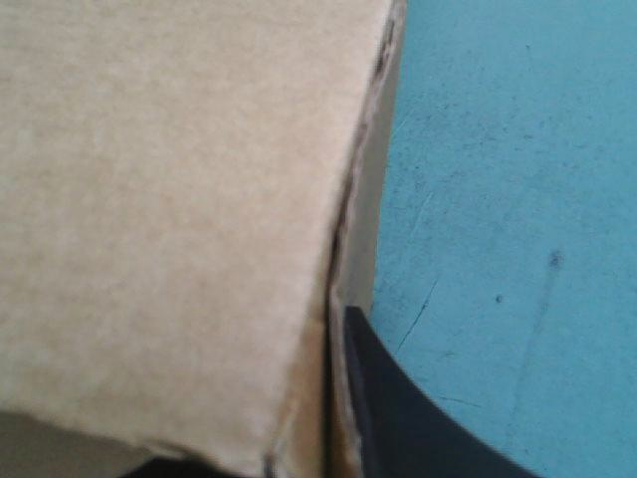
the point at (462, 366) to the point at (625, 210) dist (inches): 5.0
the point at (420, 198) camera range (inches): 11.1
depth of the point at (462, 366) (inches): 9.5
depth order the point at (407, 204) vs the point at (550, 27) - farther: point at (550, 27)
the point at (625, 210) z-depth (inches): 10.6
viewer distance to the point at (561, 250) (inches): 10.3
